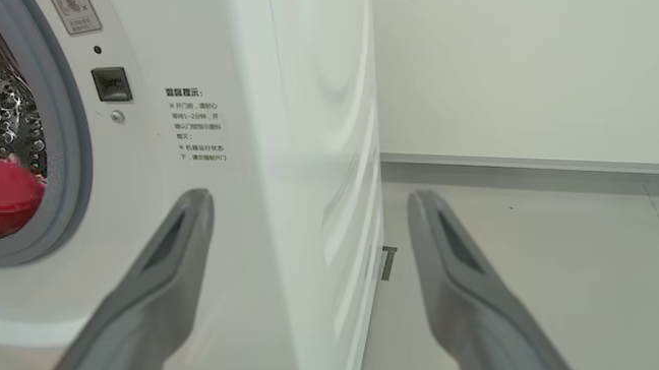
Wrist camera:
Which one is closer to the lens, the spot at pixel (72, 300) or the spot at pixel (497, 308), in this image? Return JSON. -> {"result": "spot at pixel (497, 308)"}
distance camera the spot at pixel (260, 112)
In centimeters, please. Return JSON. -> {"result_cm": 27.6}
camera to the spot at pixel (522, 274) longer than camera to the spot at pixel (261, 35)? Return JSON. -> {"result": true}
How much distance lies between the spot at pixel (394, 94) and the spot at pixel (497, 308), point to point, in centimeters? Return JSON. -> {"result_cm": 85.0}
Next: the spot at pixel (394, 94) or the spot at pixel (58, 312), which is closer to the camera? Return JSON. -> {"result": "spot at pixel (58, 312)"}
